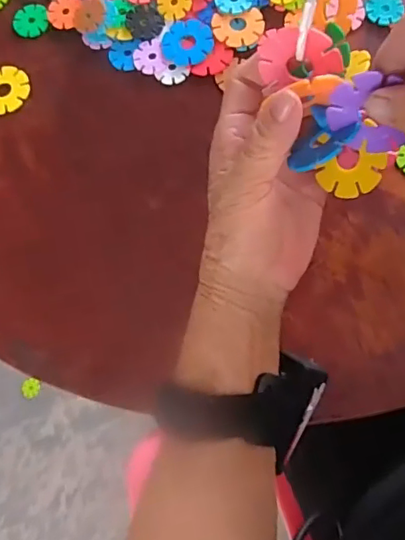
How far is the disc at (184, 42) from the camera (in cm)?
43.7
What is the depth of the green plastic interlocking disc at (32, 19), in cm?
45.6
